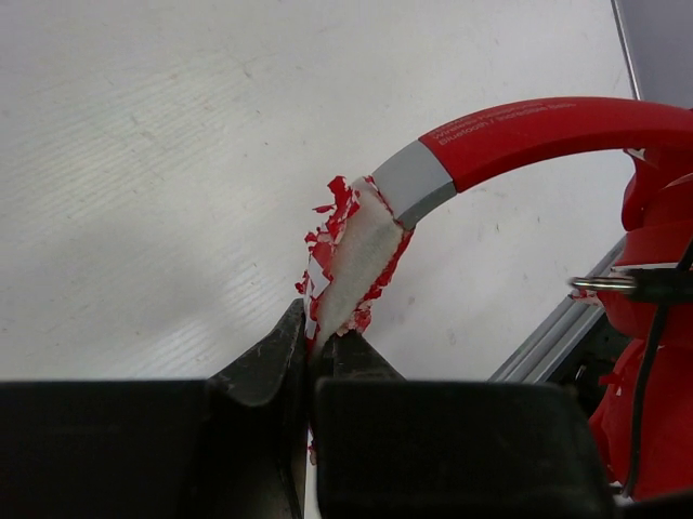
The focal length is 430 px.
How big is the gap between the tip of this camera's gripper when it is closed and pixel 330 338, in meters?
0.045

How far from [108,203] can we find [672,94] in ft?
1.793

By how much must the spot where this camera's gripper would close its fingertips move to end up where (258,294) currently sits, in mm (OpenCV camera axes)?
(-41, 1, 97)

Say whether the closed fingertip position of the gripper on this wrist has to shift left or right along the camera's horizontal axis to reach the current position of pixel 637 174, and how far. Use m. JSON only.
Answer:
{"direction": "right", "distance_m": 0.088}

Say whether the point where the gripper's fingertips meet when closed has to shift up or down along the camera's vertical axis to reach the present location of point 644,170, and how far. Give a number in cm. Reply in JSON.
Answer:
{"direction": "up", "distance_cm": 4.2}

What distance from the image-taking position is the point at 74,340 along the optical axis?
0.202m

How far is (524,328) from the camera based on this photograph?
1.205 feet

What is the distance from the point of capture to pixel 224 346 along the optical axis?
0.239m

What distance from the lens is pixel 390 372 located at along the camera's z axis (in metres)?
0.086

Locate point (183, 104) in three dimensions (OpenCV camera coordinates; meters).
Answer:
(-0.080, -0.082, 0.217)

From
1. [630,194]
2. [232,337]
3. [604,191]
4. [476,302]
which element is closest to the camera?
[630,194]

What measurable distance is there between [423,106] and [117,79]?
0.622 ft

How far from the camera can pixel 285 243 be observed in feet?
0.825

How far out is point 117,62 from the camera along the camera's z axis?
20.1cm

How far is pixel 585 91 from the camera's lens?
14.99 inches

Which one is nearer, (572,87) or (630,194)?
(630,194)

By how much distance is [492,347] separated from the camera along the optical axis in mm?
349

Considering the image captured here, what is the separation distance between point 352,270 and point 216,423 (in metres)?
0.060

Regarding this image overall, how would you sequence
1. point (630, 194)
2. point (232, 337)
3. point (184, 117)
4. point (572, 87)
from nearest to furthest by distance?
point (630, 194) → point (184, 117) → point (232, 337) → point (572, 87)

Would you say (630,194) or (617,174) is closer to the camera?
(630,194)

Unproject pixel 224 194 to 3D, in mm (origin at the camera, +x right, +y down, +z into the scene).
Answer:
(-62, -38, 232)

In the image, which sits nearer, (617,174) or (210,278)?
(210,278)

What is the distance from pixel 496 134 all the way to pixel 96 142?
18.6 cm

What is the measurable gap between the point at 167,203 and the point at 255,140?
60 mm

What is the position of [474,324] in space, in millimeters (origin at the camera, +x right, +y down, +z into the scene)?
(108, 49, 336)

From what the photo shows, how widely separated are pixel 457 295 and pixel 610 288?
199 mm

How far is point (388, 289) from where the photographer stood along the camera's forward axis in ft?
0.955
